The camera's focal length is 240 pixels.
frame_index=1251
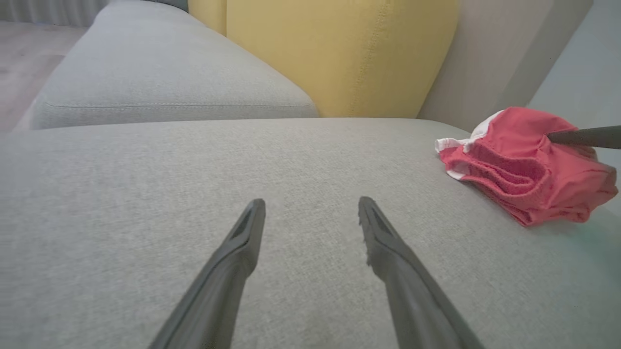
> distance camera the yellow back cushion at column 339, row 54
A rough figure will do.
About 57 cm
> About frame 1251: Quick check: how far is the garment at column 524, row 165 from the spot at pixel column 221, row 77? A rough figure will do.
About 55 cm
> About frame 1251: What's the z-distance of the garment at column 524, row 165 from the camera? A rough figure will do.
About 25 cm
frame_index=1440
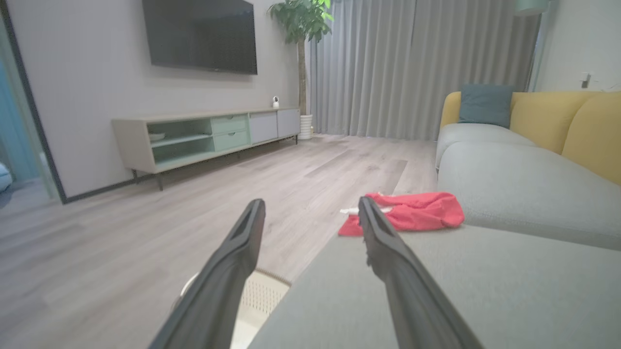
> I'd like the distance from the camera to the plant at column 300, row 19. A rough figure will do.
About 298 cm
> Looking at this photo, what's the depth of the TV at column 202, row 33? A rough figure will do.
About 203 cm
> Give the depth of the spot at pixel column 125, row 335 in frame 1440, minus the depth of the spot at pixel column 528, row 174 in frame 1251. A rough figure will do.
39 cm
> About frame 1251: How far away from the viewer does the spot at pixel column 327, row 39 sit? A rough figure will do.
About 60 cm
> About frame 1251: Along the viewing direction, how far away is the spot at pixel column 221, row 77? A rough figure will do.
About 51 cm
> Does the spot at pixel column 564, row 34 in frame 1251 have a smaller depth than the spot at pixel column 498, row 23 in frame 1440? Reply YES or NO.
YES
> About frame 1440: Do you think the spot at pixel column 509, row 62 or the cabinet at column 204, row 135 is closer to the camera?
The cabinet at column 204, row 135
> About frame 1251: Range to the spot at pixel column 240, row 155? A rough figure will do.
About 23 cm
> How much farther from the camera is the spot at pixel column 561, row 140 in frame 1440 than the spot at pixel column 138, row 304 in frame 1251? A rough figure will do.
118 cm
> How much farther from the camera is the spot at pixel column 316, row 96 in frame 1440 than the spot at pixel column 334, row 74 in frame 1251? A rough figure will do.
352 cm
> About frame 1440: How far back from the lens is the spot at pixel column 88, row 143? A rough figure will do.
About 155 cm
